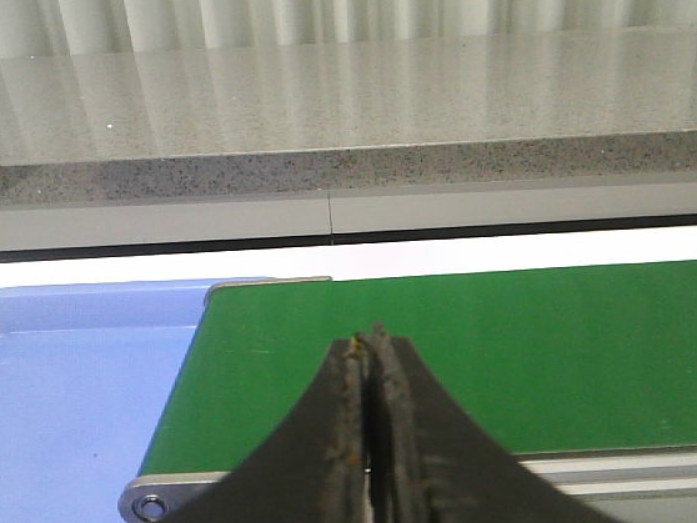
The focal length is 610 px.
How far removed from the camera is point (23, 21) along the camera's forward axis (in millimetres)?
1003

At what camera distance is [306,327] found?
338mm

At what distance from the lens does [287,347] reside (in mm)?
323

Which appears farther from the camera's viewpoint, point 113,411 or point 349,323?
point 113,411

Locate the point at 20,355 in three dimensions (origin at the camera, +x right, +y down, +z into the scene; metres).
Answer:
(-0.230, 0.066, 0.446)

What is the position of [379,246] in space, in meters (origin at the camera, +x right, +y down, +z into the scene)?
(0.028, -0.014, 0.563)

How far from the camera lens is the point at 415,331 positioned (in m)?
0.328

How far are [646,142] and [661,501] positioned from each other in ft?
1.149

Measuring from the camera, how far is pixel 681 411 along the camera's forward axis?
26.8 centimetres

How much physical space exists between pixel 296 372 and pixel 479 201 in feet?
1.012

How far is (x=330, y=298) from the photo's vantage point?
361 mm

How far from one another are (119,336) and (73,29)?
74.1 centimetres

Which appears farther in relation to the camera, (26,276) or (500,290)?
(26,276)

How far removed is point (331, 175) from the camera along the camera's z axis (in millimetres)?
540

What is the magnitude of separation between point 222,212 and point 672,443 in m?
0.411

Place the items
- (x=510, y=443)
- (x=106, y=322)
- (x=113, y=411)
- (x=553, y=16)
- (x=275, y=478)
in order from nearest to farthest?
(x=275, y=478) < (x=510, y=443) < (x=113, y=411) < (x=106, y=322) < (x=553, y=16)

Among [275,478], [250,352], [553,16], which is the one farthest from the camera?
[553,16]

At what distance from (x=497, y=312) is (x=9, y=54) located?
39.18 inches

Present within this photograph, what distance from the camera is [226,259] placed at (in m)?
0.559

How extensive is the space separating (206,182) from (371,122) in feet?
0.551

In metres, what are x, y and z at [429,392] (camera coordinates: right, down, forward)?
(0.012, 0.019, 0.089)

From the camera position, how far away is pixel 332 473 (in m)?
0.070

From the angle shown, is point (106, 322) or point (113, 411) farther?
point (106, 322)
